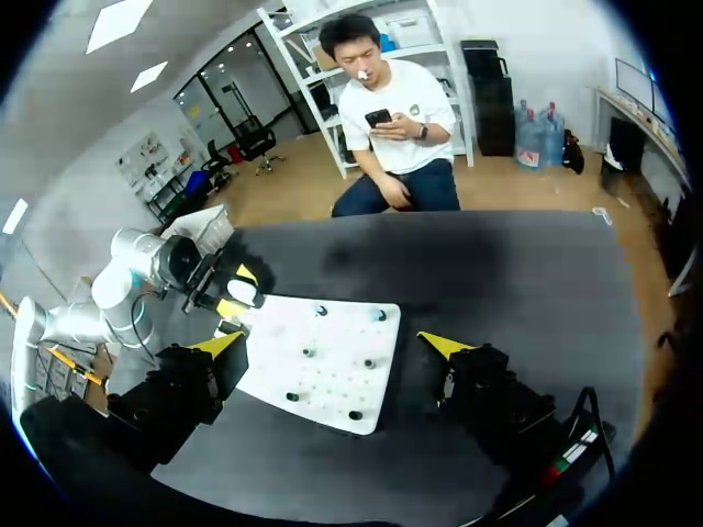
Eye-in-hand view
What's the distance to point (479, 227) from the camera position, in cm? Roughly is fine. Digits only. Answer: 31
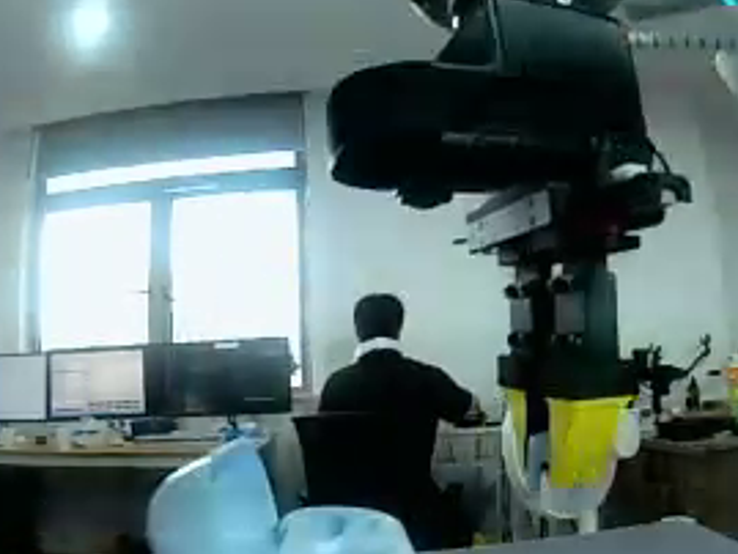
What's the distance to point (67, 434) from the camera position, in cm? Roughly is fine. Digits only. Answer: 221
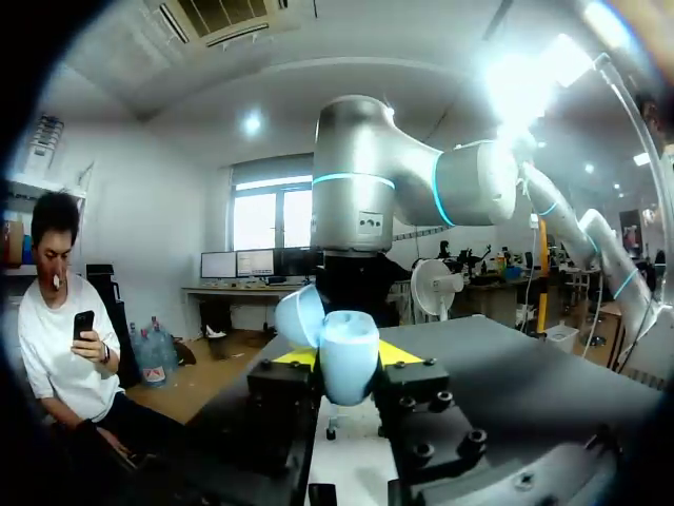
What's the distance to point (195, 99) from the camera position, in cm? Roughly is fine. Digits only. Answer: 147
